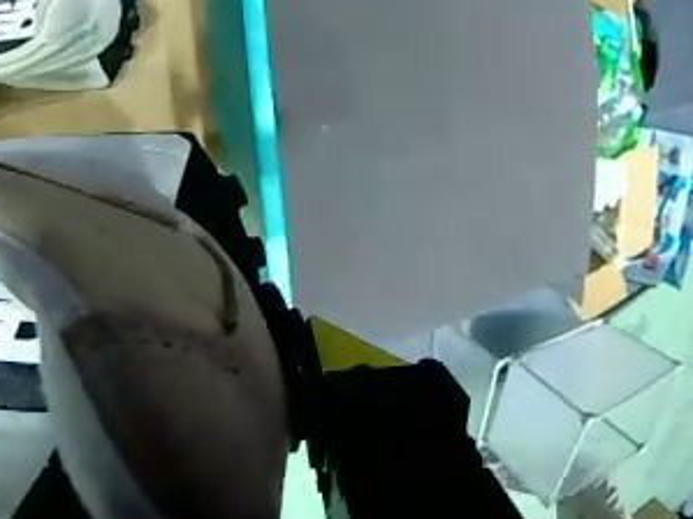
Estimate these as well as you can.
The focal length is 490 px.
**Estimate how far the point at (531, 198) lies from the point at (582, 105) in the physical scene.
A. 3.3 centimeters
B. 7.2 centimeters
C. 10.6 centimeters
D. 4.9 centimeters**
C. 10.6 centimeters

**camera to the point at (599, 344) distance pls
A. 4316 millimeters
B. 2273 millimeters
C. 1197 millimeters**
C. 1197 millimeters

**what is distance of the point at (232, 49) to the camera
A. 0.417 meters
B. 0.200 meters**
B. 0.200 meters

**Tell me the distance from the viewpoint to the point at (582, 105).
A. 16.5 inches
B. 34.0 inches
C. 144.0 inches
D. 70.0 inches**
A. 16.5 inches

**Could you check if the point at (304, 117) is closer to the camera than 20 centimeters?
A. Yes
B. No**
B. No

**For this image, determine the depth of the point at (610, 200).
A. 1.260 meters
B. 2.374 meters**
A. 1.260 meters

